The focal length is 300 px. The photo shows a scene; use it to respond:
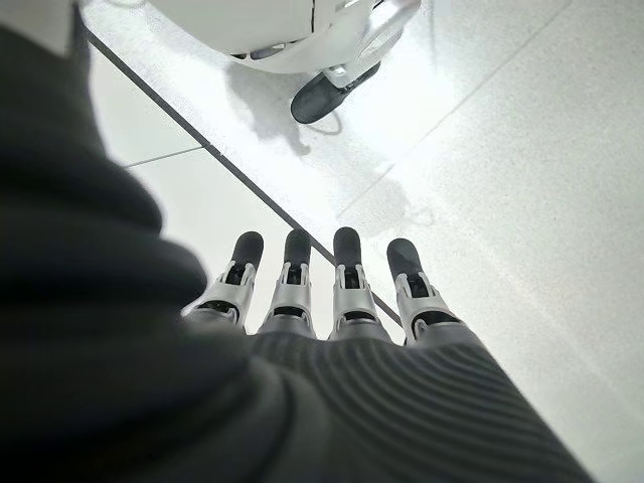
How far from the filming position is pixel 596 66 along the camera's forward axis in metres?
0.49

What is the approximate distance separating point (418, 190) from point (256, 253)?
22.61 inches

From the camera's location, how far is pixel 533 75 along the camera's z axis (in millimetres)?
515

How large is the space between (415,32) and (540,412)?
92.6 cm

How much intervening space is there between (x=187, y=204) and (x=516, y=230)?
642mm

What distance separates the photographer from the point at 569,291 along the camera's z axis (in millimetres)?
647

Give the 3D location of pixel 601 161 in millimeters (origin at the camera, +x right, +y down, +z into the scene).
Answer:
(569, -156, 545)

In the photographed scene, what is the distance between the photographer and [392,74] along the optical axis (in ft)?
1.81

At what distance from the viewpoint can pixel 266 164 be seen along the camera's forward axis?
0.65 metres

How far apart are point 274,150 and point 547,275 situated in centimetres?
64.7

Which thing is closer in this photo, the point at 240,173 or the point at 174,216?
the point at 174,216

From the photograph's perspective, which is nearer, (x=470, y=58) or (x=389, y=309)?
(x=470, y=58)

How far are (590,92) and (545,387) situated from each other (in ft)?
2.19

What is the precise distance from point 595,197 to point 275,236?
62.2 cm

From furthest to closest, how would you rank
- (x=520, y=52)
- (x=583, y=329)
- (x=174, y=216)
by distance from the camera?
(x=583, y=329) > (x=520, y=52) > (x=174, y=216)

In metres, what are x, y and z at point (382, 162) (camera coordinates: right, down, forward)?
(0.180, -0.170, 0.614)

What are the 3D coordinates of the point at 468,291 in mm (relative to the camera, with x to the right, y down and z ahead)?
(397, 105, 687)

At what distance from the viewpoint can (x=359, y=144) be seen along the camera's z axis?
60.9cm

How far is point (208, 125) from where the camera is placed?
64.0 cm

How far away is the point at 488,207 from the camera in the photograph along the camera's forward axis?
613 millimetres

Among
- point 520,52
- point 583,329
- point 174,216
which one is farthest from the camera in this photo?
point 583,329

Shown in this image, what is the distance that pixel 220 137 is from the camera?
0.65m
